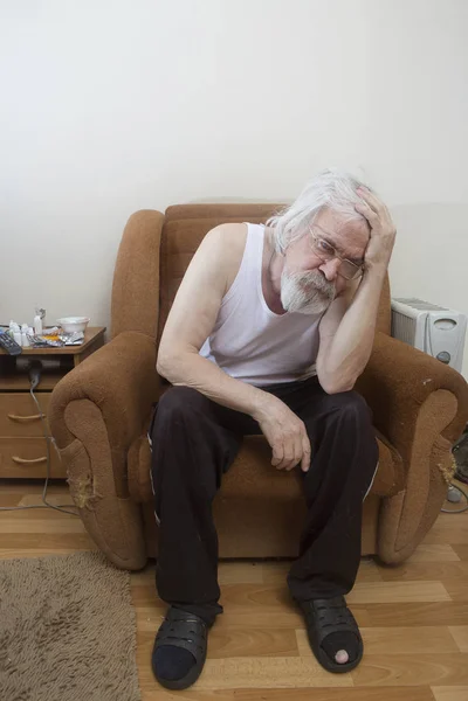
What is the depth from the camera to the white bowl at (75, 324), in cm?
173.3
